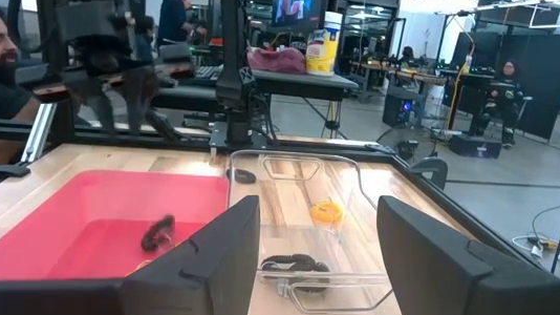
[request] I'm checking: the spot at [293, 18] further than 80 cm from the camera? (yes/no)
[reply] Yes.
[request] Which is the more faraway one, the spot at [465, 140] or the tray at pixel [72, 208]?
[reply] The spot at [465, 140] is further away.
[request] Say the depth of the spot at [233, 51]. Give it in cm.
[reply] It's roughly 66.7 cm from the lens.
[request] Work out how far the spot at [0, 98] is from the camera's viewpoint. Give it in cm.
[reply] Estimated at 119.3 cm.
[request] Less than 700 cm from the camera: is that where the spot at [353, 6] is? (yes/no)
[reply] Yes.
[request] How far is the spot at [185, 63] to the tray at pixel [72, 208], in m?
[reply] Approximately 0.214 m.
